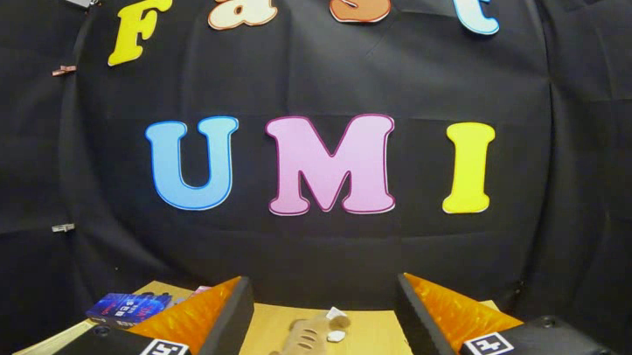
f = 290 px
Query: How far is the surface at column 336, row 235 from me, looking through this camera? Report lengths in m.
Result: 0.806 m.
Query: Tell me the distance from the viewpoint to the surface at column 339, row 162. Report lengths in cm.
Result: 77.9 cm.
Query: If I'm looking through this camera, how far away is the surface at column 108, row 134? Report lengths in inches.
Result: 34.0 in.
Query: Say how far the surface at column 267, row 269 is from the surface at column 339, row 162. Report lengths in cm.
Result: 43.6 cm.
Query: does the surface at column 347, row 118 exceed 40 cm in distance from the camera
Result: Yes.
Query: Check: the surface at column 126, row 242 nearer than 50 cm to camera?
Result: No.
